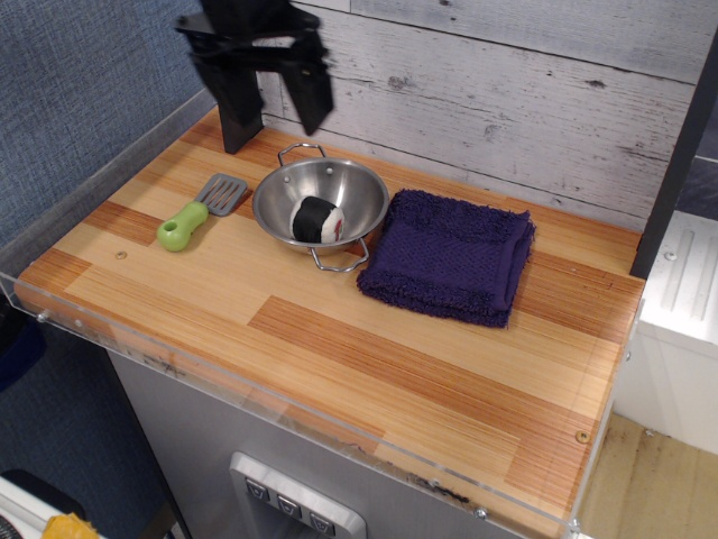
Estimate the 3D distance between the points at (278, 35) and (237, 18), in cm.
2.4
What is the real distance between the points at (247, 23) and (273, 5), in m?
0.024
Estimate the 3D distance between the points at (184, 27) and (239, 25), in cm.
5.3
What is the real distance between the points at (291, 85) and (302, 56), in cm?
1.9
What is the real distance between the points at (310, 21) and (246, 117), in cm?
9.7
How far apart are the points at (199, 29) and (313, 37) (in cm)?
7.7
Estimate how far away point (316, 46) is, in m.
0.367
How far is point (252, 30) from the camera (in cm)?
37.1
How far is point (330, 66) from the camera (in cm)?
37.7
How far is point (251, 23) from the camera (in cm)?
36.9
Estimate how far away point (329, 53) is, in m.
0.374
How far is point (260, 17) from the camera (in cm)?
37.4
